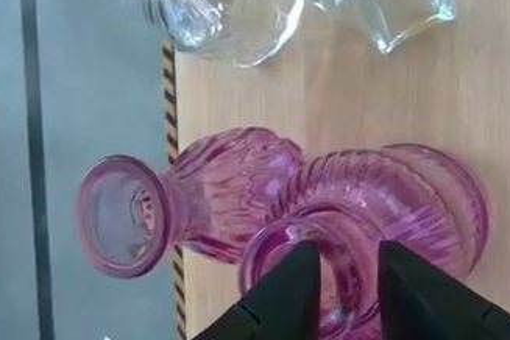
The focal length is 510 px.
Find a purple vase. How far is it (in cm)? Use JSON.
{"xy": [197, 205], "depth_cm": 16.6}
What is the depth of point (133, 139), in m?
1.54
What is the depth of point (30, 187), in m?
1.73
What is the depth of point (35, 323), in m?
1.75
